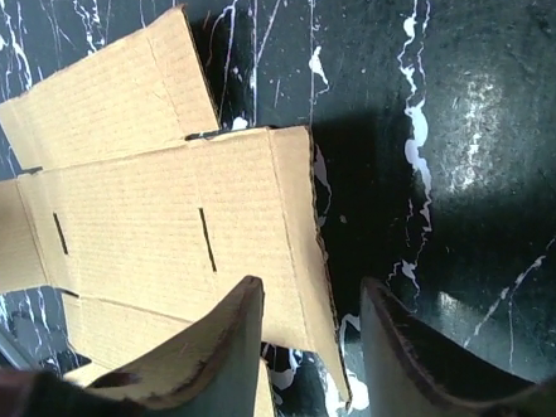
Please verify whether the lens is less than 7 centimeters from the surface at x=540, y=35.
no
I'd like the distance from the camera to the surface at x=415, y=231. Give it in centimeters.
The surface at x=415, y=231 sits about 14.7 centimeters away.
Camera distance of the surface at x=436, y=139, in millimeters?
About 135 millimeters from the camera.
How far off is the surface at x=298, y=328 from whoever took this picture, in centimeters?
That's 19.4 centimeters.
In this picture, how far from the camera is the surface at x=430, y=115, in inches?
I'd estimate 5.3 inches.
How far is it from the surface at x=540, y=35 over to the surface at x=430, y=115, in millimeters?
Approximately 34 millimeters.
